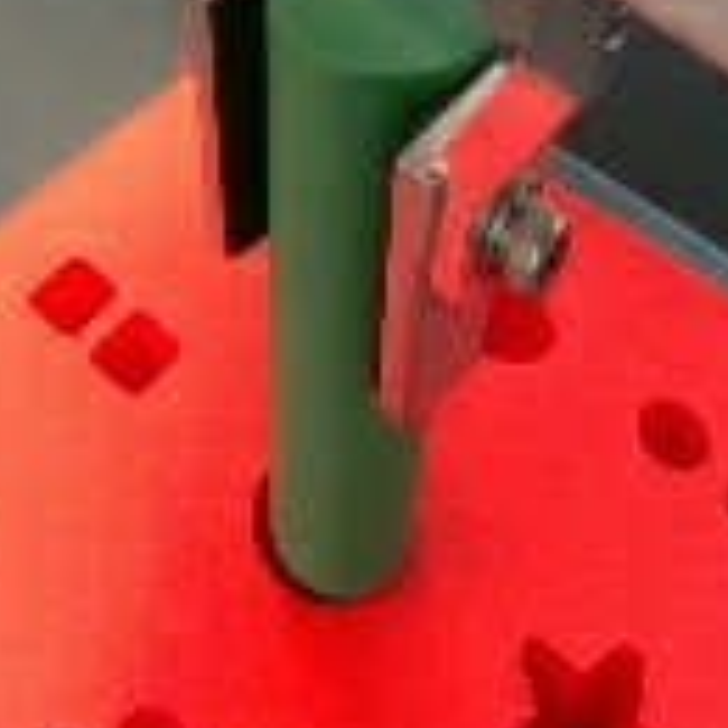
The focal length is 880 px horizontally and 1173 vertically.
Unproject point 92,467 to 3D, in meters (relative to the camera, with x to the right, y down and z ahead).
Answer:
(-0.064, 0.018, 0.202)

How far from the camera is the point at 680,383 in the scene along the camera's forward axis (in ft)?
0.756

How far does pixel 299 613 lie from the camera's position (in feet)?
0.609

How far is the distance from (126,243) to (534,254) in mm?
162

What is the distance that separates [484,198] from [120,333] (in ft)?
0.474

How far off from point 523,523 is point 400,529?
0.038 metres

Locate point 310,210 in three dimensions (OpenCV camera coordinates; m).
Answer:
(-0.008, -0.017, 0.128)

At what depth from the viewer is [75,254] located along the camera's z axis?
0.240m

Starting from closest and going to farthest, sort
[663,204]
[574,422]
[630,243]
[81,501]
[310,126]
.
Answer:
[310,126] < [81,501] < [574,422] < [630,243] < [663,204]

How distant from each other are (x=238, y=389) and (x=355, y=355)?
81 millimetres

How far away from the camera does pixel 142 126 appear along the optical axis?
273mm

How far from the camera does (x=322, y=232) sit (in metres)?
0.130

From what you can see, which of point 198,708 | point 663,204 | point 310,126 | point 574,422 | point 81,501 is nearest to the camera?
point 310,126

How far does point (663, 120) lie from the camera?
1.097 ft

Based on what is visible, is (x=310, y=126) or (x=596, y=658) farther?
(x=596, y=658)

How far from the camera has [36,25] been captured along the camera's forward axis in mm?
391

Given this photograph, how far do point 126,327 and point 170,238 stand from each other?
28mm

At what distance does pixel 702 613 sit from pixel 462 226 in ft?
0.387

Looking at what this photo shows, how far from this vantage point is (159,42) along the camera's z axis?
389 millimetres

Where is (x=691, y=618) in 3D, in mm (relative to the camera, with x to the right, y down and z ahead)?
(71, 42, 193)

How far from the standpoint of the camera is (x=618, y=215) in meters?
0.342

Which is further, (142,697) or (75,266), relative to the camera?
(75,266)

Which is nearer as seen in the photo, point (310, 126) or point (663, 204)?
point (310, 126)
